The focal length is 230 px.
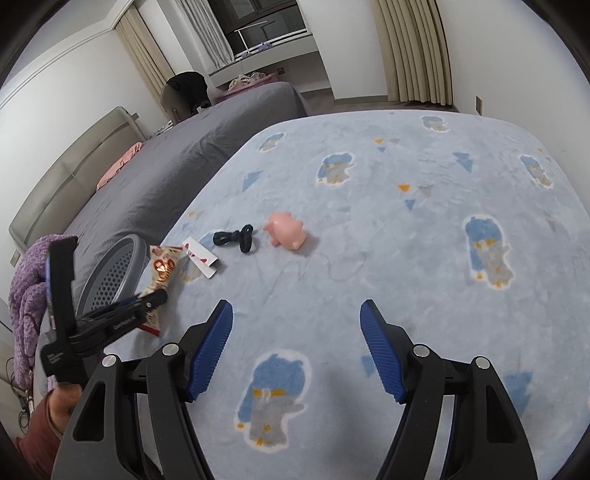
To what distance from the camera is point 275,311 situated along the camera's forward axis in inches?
8.04

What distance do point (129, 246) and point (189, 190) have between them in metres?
0.30

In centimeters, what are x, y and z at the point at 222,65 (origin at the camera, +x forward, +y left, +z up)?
(201.1, 92.4, 234.1)

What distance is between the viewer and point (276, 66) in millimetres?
1987

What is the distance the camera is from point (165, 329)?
231 mm

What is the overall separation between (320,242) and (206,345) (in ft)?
0.57

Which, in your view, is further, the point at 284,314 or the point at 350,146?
the point at 350,146

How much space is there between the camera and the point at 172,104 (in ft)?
5.15

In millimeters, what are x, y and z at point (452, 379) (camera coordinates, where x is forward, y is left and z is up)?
(61, -60, -49)

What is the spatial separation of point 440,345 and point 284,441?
0.14 meters

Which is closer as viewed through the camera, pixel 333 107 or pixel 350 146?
pixel 350 146

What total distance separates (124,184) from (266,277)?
974 millimetres

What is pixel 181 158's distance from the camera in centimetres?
63.7

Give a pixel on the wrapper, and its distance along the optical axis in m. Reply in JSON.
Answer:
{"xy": [162, 267], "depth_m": 0.258}

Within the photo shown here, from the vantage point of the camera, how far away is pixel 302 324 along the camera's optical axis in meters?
0.19

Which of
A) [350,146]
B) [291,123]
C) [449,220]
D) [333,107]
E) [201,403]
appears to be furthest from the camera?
[333,107]

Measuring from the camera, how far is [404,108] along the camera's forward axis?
1347 mm

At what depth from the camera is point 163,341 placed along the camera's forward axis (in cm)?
22.1
